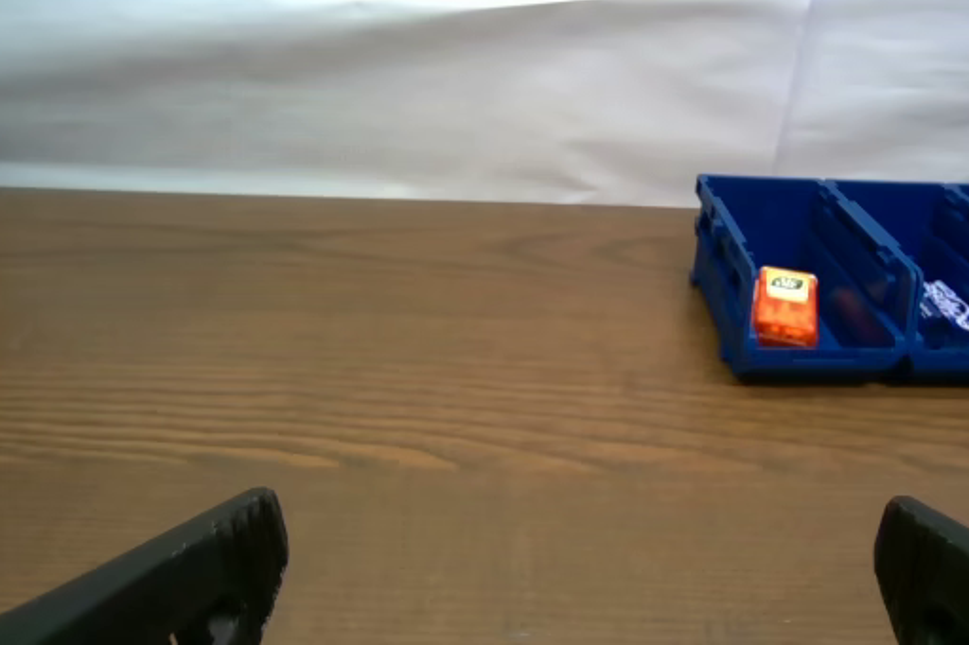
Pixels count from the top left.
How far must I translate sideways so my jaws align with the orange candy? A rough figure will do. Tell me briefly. Something like 0.12 meters right.
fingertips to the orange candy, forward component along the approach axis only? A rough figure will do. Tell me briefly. 0.29 meters forward.
